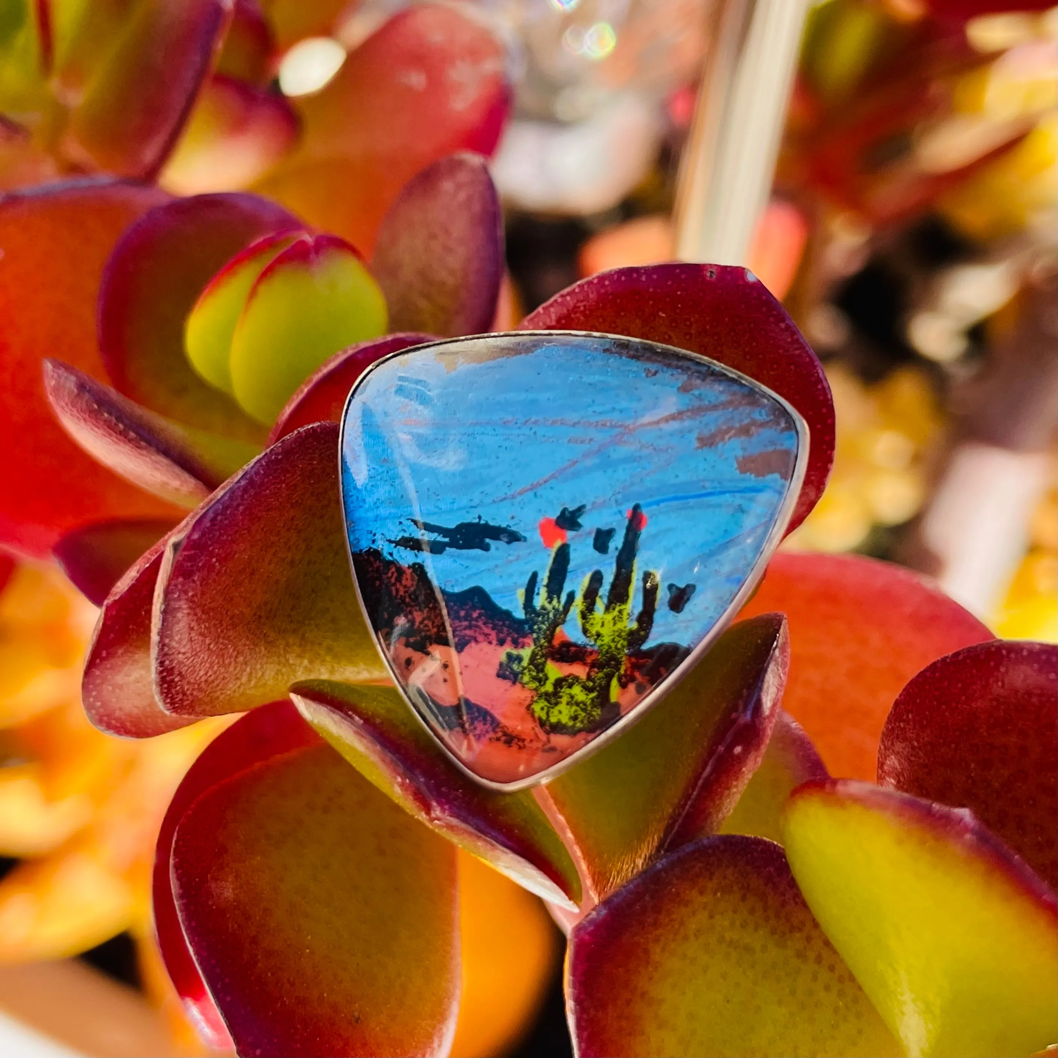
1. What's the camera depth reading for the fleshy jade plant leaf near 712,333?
About 88 millimeters from the camera.
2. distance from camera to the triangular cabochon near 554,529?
Looks like 83 millimeters.
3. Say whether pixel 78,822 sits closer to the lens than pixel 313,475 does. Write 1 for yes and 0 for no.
0
